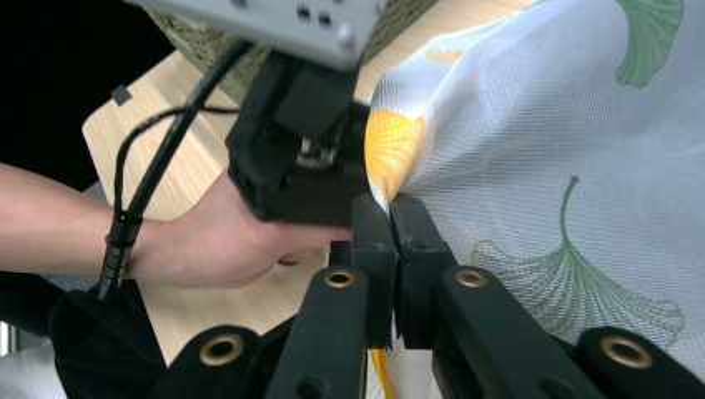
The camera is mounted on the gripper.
Q: what depth is the surface at (117, 102) at
a) 17 centimeters b) 48 centimeters c) 11 centimeters d) 29 centimeters
A: b) 48 centimeters
Q: how far away is the surface at (424, 298) from the camera in this shot
a) 6 centimeters b) 4 centimeters c) 11 centimeters d) 8 centimeters
A: d) 8 centimeters
Q: how far away is the surface at (135, 313) from the surface at (381, 268)
a) 65 centimeters b) 46 centimeters c) 22 centimeters d) 32 centimeters
A: d) 32 centimeters
Q: Determine whether the surface at (157, 195) is positioned at a distance of less than 83 centimeters from the camera.
a) No b) Yes
A: b) Yes
Q: Camera distance of the surface at (316, 27)?
a) 3 centimeters b) 11 centimeters c) 6 centimeters
A: b) 11 centimeters
Q: Check whether the distance from the camera to the surface at (135, 313) is below 40 centimeters.
a) No b) Yes
A: b) Yes
Q: the depth at the surface at (381, 268)?
a) 28 centimeters b) 15 centimeters c) 8 centimeters
A: c) 8 centimeters
